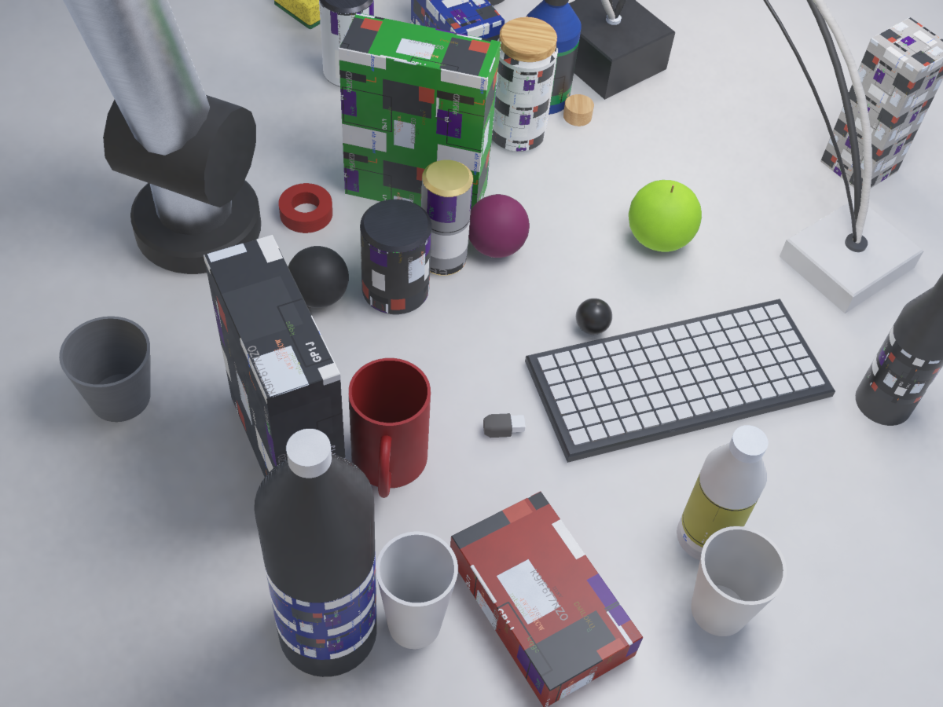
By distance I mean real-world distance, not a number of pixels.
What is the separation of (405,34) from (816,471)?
2.026ft

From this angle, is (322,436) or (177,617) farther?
(177,617)

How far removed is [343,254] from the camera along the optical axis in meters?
1.304

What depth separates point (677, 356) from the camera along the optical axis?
1.228 m

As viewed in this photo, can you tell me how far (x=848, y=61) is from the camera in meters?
1.208

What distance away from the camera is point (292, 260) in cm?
122.4

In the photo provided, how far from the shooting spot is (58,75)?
1.454 m

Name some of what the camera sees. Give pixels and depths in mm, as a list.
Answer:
- bottle (319, 556): 827 mm

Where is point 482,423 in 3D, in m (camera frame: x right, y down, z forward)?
(0.011, 0.072, 1.180)

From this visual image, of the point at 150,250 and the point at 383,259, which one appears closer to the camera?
the point at 383,259

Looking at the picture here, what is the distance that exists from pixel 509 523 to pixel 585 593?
9.5 cm

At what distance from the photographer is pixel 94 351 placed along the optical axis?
3.782ft

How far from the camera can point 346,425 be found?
1.169m

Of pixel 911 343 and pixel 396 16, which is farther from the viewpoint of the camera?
pixel 396 16

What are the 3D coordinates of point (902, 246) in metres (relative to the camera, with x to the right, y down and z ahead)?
(0.491, -0.122, 1.316)

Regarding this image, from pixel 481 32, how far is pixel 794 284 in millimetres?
501

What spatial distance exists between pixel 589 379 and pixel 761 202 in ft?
1.190

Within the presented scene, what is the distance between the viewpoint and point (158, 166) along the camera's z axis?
1167 millimetres
